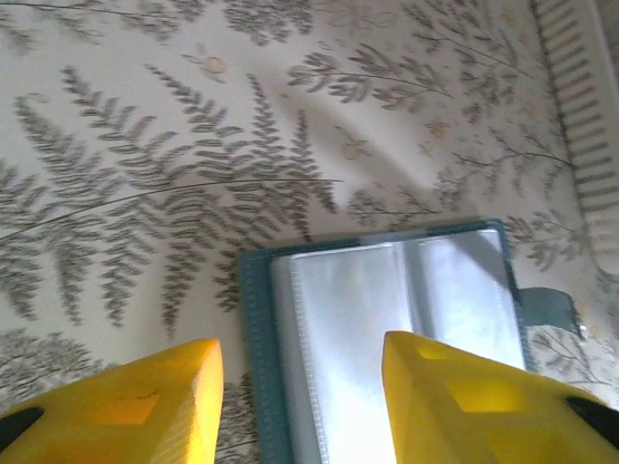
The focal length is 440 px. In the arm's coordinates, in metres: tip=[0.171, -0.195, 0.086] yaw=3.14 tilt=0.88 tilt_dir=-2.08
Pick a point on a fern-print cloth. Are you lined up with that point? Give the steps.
Fern-print cloth: pixel (158, 109)
Where the gripper would land, going straight down: (199, 344)
Error right in the picture ≈ -0.020 m
Error up in the picture ≈ 0.087 m
Picture right, in the arm's axes = (cos(yaw), sin(yaw)) = (cos(3.14), sin(3.14)) = (-1.000, 0.002)
Picture up, in the arm's axes = (-sin(yaw), cos(yaw)) = (-0.002, -1.000)
Move = error right × picture right + error up × picture up = -0.020 × (-1.000, 0.002) + 0.087 × (-0.002, -1.000) = (0.020, -0.087) m
New position = tip + move = (0.171, -0.195) + (0.020, -0.087) = (0.191, -0.282) m
Distance to move = √(0.020² + (-0.087)²) = 0.089 m
Lined up (within 0.02 m)? 0.089 ≥ 0.02, so no
